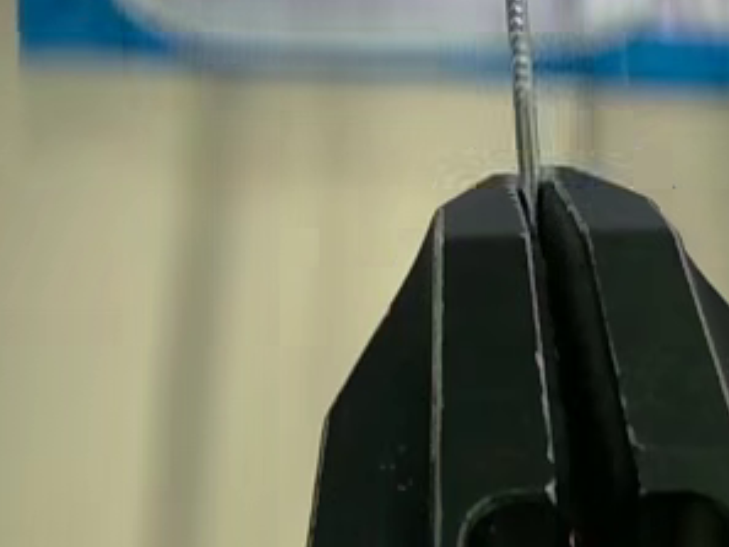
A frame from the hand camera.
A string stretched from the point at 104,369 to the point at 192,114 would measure 3.6 cm.
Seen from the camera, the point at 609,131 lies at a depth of 13.7 cm.
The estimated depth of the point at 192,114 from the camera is 12.7 cm.
